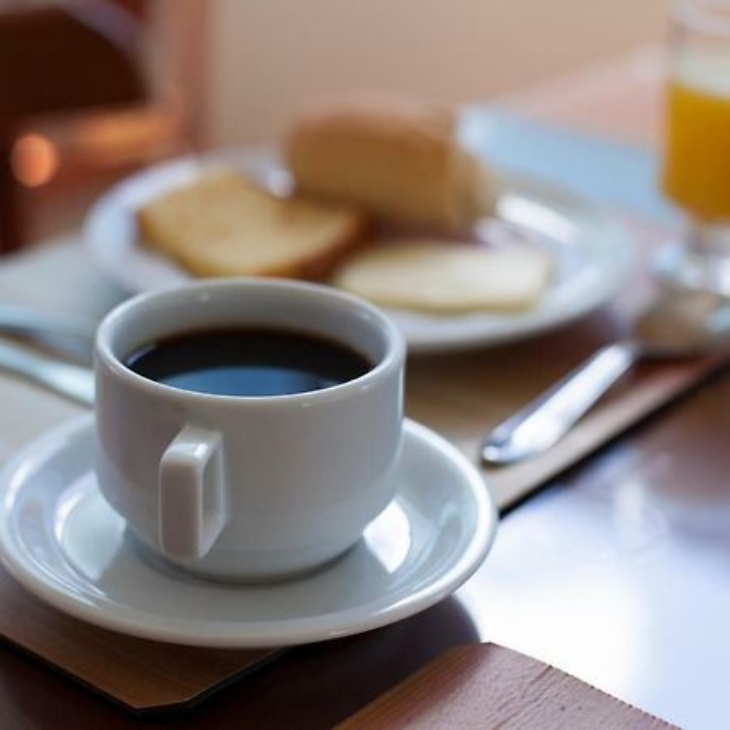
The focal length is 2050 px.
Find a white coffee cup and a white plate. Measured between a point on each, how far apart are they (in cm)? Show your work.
White coffee cup: pixel (242, 442), depth ≈ 56.4 cm
White plate: pixel (523, 203), depth ≈ 88.8 cm
Difference in the image plane ≈ 13.7 cm
Depth difference = 88.8 - 56.4 = 32.4 cm
Straight-line distance = √(difference in the image plane² + depth difference²) = √(13.7² + 32.4²) = 35.2 cm
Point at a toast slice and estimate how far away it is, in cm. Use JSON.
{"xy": [249, 229], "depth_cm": 84.0}
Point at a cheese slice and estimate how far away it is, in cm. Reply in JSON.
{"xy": [446, 276], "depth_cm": 79.7}
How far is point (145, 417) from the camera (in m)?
0.569
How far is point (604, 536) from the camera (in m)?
0.653
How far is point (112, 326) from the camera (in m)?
0.601
